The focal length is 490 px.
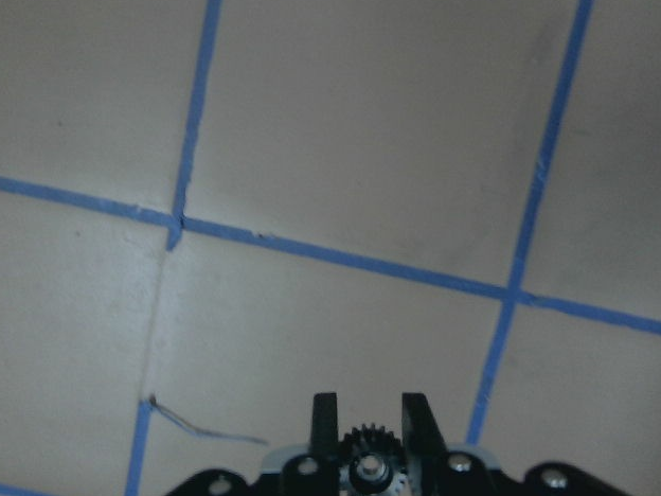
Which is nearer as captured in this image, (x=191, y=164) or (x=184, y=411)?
(x=191, y=164)

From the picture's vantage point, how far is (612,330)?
355 mm

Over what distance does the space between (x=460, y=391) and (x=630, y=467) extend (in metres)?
0.144

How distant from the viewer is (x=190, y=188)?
351 mm

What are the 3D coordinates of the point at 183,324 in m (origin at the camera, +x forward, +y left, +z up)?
(0.366, 0.109, -0.057)

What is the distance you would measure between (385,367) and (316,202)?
0.131m

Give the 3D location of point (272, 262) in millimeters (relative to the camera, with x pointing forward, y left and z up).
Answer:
(357, 42, -10)

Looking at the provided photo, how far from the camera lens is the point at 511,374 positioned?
36.3 cm

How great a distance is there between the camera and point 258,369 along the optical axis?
0.369 metres

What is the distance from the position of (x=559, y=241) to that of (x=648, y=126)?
0.317 feet

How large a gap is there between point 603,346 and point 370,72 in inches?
10.14

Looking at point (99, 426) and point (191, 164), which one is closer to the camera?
point (191, 164)

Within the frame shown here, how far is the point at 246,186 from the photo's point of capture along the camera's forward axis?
349 mm

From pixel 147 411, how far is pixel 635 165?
0.396 m

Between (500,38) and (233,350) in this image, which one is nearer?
(500,38)

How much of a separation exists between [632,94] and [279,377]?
318 millimetres

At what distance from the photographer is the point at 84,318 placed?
1.208 feet

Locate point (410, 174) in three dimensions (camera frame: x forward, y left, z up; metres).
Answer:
(0.344, -0.056, 0.051)

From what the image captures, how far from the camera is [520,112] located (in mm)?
335

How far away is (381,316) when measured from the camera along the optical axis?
360 mm

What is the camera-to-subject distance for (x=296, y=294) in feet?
1.180
